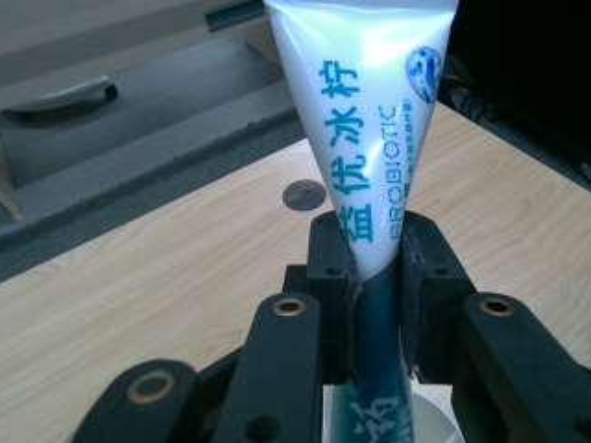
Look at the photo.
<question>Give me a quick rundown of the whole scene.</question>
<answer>A black two-jaw gripper is pinching a white and teal tube with Chinese text and the word PROBIOTIC on it. Below is a light wood-grain tabletop with a round dark hole in it. Grey surfaces are visible behind the table at the upper left, and the upper right is dark.</answer>
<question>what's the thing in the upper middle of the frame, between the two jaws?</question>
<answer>a white and teal toothpaste tube</answer>
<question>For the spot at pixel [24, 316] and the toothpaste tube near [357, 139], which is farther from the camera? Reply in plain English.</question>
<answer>The spot at pixel [24, 316].</answer>
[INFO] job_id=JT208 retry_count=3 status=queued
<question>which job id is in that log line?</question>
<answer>The job id is JT208.</answer>
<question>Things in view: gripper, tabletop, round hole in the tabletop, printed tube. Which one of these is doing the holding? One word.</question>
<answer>Gripper</answer>
